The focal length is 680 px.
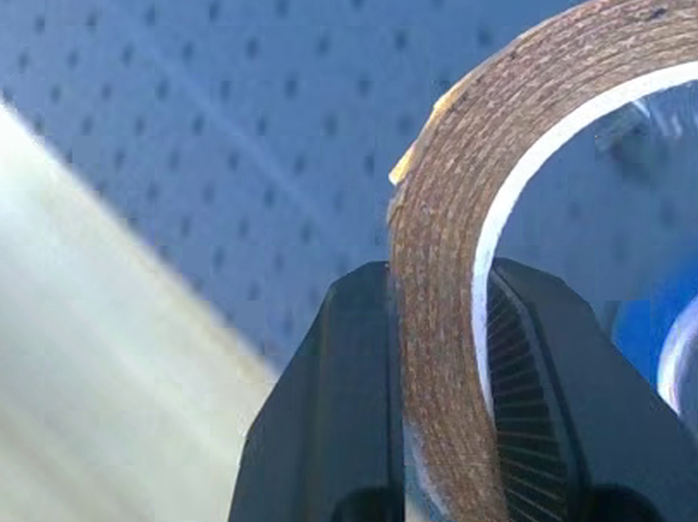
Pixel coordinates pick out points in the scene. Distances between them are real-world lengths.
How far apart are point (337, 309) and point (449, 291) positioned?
0.63 inches

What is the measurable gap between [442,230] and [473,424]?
2.6 cm

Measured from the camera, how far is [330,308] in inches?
3.33

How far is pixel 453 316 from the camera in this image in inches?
3.54

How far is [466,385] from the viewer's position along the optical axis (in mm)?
89

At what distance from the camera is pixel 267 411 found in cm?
7.2

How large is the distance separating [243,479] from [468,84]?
0.058 m

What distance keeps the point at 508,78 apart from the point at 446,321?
0.034 metres

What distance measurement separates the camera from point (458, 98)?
92mm

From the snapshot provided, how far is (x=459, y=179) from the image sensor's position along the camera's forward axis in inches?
3.58

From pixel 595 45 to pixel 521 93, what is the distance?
0.47 inches

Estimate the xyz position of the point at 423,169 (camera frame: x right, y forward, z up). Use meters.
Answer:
(0.010, 0.092, 0.013)

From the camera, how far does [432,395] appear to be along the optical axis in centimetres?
8.9

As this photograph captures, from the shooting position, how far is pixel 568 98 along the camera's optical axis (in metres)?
0.090

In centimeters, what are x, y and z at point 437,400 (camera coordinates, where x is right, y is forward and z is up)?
(1.2, 8.9, -1.8)

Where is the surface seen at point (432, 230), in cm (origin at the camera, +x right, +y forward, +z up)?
(1.1, 9.1, 0.4)

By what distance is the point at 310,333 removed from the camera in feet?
0.268

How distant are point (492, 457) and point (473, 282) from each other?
0.023 m
